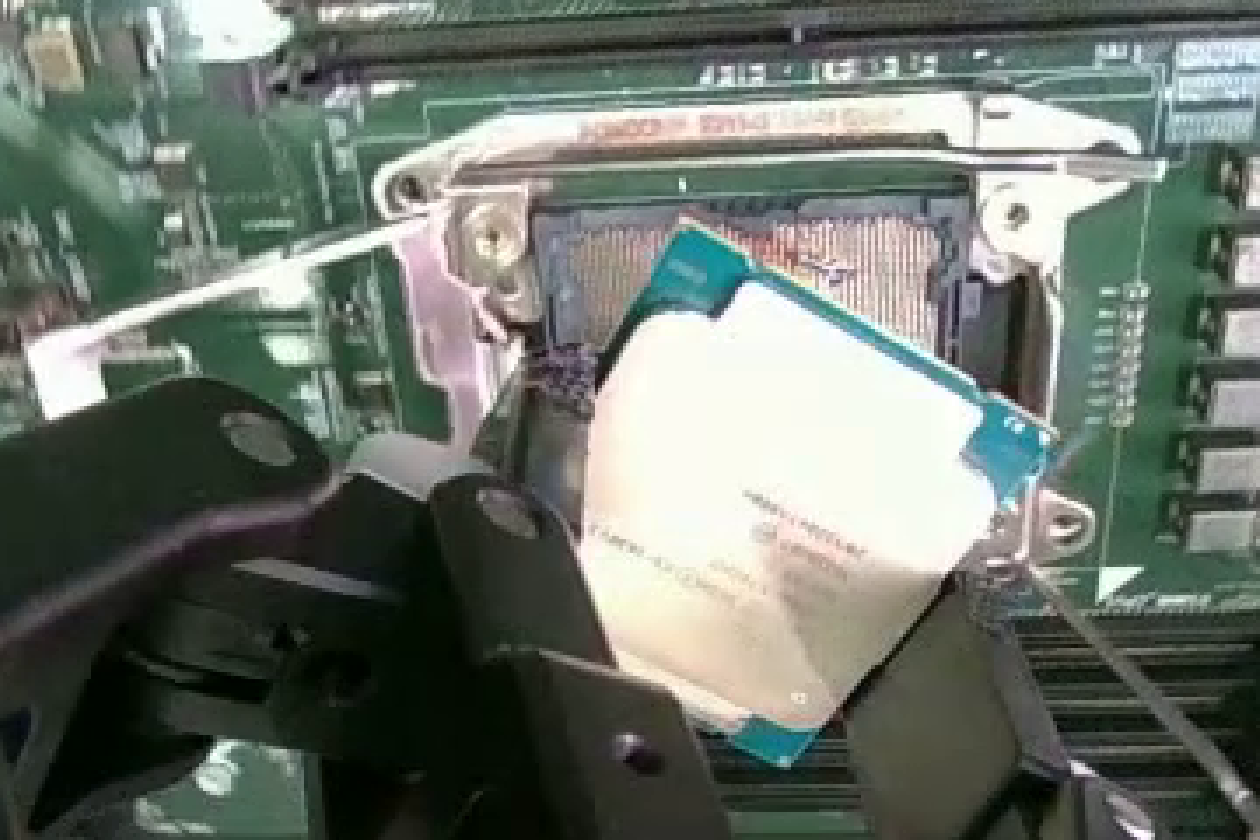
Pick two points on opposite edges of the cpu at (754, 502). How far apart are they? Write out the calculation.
True size ≈ 4.5 cm
Opposite edges: (593, 404), (926, 606)
Size in the image = √((926 - 593)² + (606 - 404)²) = 389 px
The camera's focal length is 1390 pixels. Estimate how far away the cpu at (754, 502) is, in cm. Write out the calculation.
Distance from the camera = focal length × true size / size in the image = 1390 × 4.5 / 389 = 16.1 cm
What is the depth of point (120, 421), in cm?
10.0
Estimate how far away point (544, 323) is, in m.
0.196
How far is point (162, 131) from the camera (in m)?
0.189
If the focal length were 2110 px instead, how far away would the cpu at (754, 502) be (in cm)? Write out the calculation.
Distance from the camera = focal length × true size / size in the image = 2110 × 4.5 / 389 = 24.4 cm
